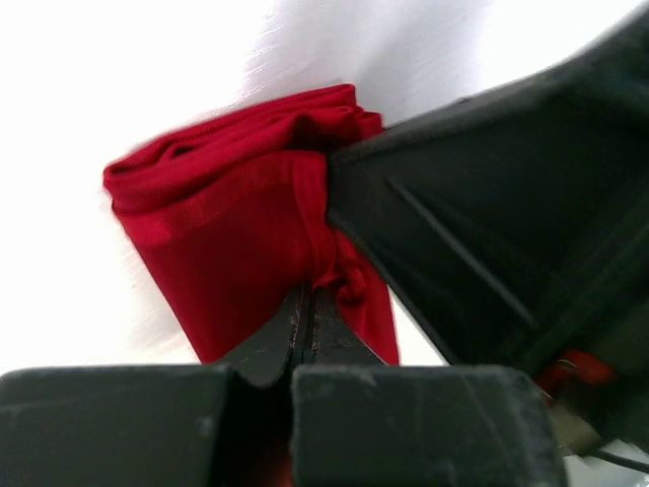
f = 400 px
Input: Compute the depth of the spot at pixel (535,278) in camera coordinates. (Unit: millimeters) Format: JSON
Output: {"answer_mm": 76}
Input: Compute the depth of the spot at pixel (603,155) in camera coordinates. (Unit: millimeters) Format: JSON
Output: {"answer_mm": 62}
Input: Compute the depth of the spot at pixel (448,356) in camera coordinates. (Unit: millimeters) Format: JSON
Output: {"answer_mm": 98}
